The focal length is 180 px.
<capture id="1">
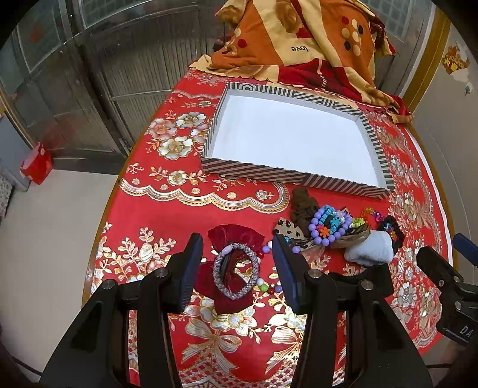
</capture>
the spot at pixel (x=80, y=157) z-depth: 127.7 centimetres
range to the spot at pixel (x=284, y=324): 17.9 centimetres
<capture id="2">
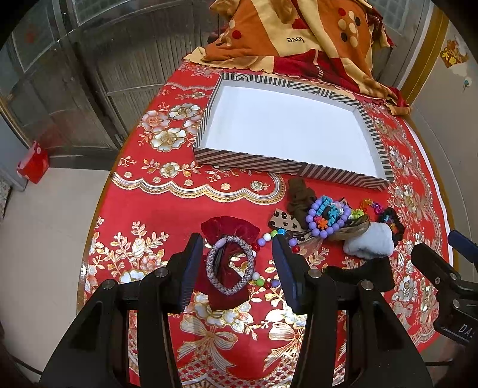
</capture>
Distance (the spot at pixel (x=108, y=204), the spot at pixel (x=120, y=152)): 9.5 centimetres
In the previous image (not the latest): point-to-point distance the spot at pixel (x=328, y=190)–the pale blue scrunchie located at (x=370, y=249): 11.6 centimetres
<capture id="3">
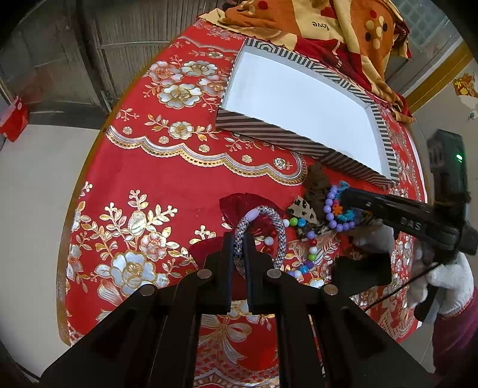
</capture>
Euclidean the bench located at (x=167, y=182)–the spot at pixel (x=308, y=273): 19.4 centimetres
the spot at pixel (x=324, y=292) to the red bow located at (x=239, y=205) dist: 13.0 centimetres
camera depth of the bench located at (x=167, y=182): 18.9 centimetres
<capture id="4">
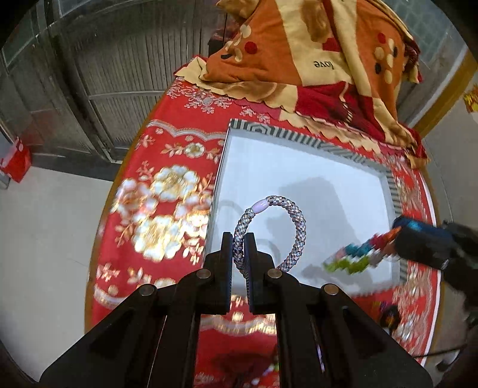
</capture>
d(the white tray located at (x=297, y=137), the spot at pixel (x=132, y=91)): 76.1 centimetres
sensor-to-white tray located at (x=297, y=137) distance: 26.6 centimetres
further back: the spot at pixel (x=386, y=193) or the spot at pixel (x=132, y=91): the spot at pixel (x=132, y=91)
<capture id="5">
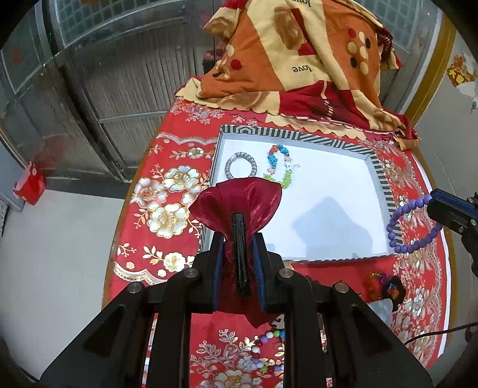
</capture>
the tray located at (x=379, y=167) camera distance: 29.5 centimetres
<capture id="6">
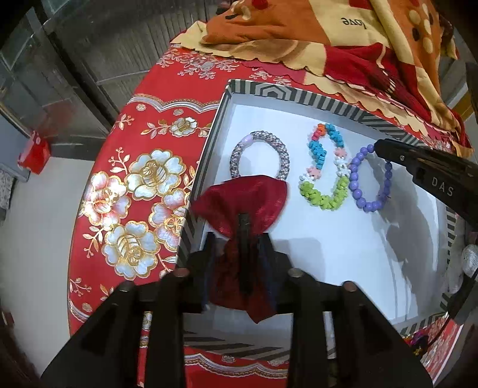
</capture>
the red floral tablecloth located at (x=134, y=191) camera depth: 16.2 centimetres
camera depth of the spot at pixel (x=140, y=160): 17.2 centimetres
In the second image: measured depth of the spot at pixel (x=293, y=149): 28.5 centimetres
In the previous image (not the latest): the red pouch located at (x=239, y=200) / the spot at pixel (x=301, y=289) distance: 7.0 centimetres
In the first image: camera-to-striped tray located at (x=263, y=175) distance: 25.7 centimetres
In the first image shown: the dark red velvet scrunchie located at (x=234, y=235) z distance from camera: 21.6 centimetres
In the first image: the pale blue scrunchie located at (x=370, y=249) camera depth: 18.9 centimetres
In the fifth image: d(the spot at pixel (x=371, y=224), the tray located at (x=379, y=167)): 12.6 centimetres
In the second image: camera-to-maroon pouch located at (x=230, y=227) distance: 21.0 centimetres
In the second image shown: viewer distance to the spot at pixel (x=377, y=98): 40.6 centimetres
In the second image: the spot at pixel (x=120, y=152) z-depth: 26.4 centimetres
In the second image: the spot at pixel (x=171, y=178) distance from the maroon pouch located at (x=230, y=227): 11.6 centimetres
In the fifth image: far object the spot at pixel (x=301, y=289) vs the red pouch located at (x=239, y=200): the red pouch located at (x=239, y=200)
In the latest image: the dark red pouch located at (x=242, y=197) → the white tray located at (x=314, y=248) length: 7.7 centimetres
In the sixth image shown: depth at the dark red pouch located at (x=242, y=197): 12.7 centimetres
